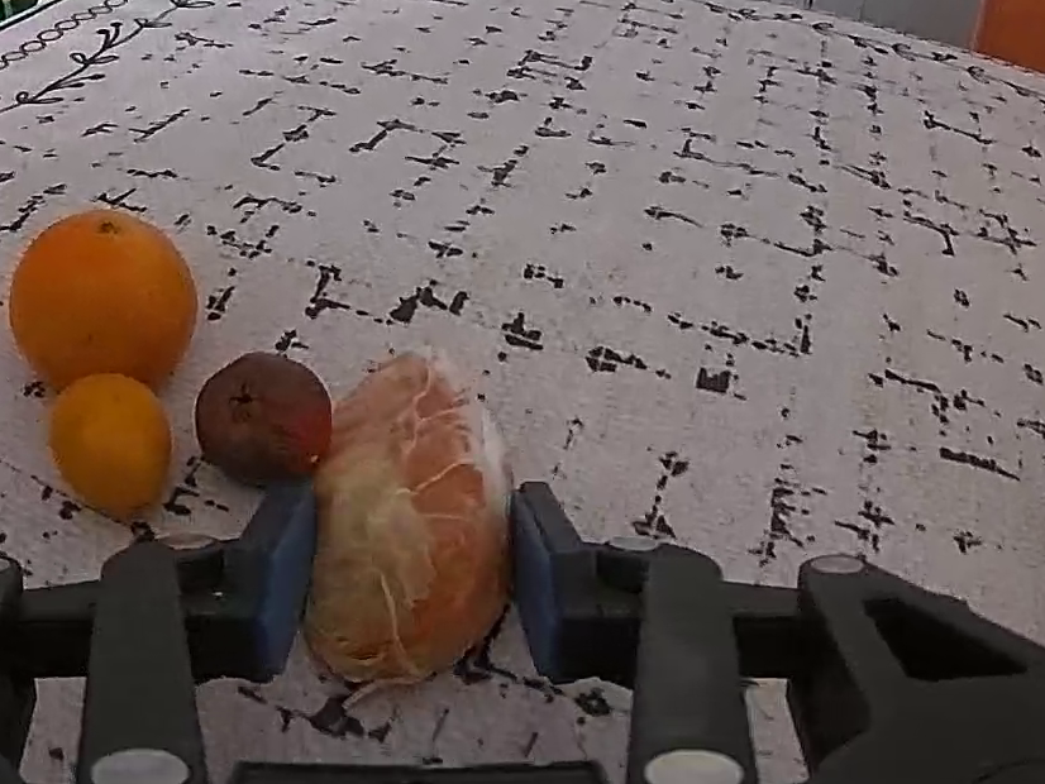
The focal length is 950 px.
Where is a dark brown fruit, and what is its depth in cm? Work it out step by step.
Location: (262, 415)
Edges: (196, 419), (330, 419)
Apparent size = 330 - 196 = 134 px
True size ≈ 2.6 cm
Distance from the camera = focal length * true size / apparent size = 950 * 2.6 / 134 = 18.4 cm
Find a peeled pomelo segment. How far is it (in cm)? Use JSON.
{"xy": [409, 587], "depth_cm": 12.5}
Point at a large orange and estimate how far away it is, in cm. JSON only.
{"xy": [100, 290], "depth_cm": 18.3}
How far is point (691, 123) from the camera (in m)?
0.306
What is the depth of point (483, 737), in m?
0.135
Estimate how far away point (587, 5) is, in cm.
40.7
